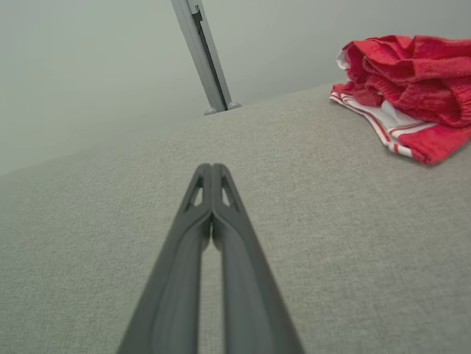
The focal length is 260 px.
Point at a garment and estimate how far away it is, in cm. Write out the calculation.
Pixel: (470, 88)
Edges: (445, 158), (447, 39)
Span in pixels = sqrt((447 - 445)^2 + (158 - 39)^2) = 119 px
Actual span ≈ 10.2 cm
Distance = focal length * actual span / span in pixels = 260 * 10.2 / 119 = 22.3 cm
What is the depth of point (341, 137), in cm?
29.1
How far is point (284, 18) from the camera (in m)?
0.609
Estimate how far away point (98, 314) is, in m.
0.216
